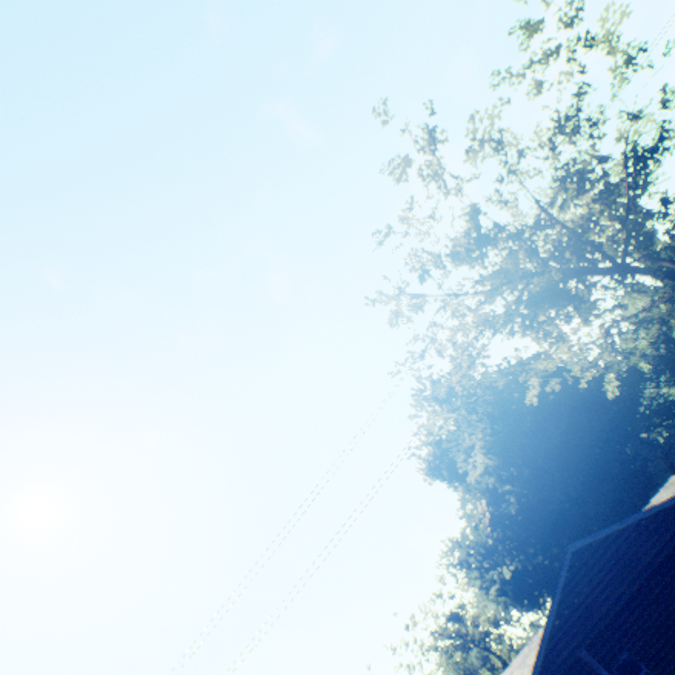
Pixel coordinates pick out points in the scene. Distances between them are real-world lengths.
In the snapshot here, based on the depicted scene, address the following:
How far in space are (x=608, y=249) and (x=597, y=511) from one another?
72.7 feet

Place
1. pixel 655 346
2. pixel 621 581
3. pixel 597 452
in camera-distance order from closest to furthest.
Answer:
pixel 621 581 → pixel 597 452 → pixel 655 346

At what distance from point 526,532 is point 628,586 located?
75.2ft

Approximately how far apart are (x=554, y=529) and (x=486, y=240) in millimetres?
27496

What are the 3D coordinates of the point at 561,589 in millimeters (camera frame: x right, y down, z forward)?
(8105, 9074, 16987)

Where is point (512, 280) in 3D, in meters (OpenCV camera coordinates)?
(6.72, -2.03, 19.09)

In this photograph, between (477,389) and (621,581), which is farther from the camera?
(477,389)

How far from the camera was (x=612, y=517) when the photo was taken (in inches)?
1317

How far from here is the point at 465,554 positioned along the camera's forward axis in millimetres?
38736

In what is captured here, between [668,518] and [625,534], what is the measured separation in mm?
1417

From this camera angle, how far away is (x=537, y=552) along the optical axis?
140 ft

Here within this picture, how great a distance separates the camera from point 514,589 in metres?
41.3

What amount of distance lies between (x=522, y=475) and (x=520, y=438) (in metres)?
3.01

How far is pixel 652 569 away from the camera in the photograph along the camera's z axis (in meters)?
16.2

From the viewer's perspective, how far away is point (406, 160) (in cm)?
1914

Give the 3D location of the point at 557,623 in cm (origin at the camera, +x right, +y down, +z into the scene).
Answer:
(782, 1012, 1661)

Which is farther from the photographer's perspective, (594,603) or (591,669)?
(591,669)

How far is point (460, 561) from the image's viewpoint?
3728cm

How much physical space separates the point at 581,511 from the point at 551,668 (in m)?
22.6

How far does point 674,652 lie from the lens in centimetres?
1838

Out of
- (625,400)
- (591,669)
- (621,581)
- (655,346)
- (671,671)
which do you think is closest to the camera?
(621,581)

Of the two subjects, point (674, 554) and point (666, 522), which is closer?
point (666, 522)

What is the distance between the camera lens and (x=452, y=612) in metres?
58.8
